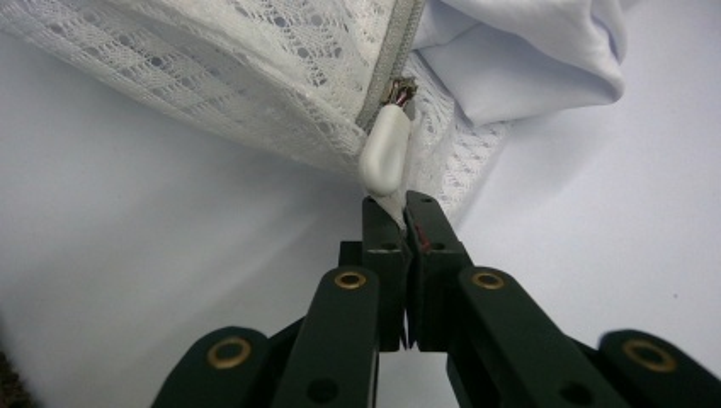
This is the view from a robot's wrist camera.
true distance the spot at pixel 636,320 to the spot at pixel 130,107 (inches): 8
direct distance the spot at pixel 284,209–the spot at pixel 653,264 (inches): 5
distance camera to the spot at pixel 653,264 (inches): 5
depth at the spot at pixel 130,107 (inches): 5
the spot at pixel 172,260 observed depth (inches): 5
